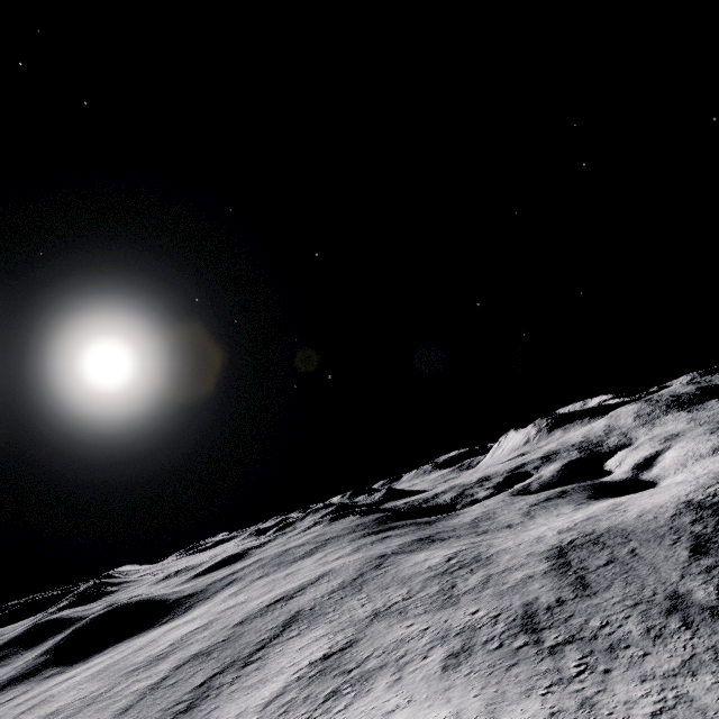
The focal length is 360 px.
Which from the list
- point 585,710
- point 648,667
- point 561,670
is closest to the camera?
point 585,710

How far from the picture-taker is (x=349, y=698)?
31.2 meters

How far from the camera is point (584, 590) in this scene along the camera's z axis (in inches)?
1396

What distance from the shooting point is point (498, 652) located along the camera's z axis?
29656 mm

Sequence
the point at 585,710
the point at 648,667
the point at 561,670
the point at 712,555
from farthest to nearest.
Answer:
the point at 712,555
the point at 561,670
the point at 648,667
the point at 585,710

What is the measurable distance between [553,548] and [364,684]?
101 ft

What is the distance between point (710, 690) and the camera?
19547 millimetres

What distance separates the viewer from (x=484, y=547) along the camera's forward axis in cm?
6238

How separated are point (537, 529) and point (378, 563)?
32.4m

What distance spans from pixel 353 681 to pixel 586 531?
37581 mm

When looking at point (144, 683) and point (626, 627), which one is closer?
point (626, 627)

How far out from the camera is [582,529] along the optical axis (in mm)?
53062

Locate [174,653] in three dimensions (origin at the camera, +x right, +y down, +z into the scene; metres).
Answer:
(-34.60, 55.01, 67.31)

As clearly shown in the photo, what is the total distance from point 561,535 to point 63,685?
109558 millimetres

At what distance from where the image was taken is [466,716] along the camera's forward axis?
22.7 metres

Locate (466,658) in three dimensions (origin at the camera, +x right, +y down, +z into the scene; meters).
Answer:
(9.02, 25.17, 30.22)

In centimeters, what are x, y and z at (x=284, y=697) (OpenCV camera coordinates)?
(-766, 3460, 3684)

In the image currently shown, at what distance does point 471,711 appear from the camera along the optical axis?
23.0 meters

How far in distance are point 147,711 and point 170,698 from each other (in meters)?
2.63

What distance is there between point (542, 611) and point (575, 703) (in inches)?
564

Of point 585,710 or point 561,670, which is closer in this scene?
point 585,710

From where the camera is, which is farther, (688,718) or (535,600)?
(535,600)

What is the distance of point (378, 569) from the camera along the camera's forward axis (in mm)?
70375
